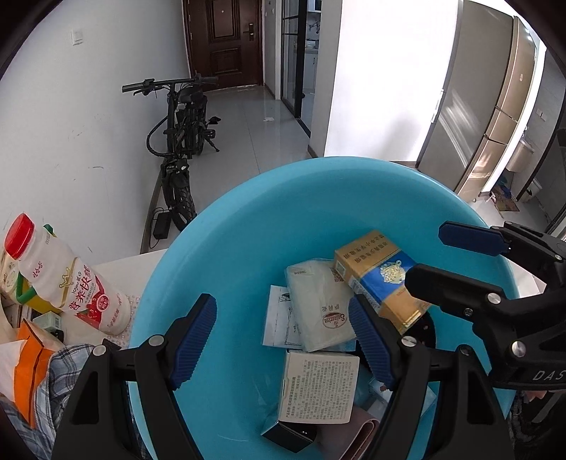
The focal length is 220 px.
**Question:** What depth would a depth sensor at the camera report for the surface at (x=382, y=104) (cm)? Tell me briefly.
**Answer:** About 116.1cm from the camera.

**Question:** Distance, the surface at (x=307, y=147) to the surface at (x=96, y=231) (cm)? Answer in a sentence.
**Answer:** It's about 170.0cm.

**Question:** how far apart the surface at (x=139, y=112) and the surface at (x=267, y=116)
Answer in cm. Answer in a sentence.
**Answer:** That's roughly 149.0cm.

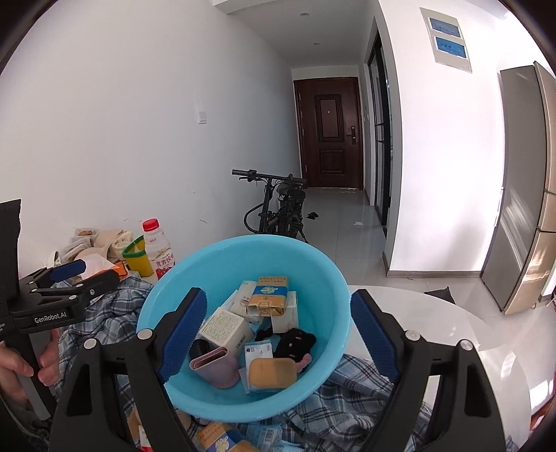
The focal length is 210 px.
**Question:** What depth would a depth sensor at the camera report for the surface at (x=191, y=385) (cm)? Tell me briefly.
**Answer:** About 22.0cm from the camera.

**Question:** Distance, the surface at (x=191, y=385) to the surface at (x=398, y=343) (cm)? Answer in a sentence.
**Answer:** It's about 28.0cm.

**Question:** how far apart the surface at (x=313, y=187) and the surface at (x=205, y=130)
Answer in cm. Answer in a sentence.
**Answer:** That's roughly 312.5cm.

